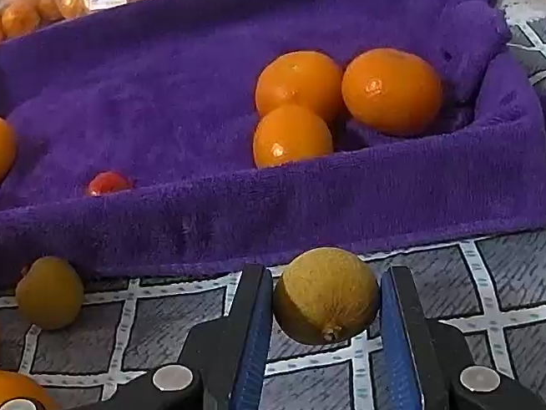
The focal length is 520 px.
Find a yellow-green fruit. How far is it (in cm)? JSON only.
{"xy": [327, 295], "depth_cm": 11.0}
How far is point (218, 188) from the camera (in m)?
0.167
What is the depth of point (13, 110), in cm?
30.9
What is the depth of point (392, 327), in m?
0.099
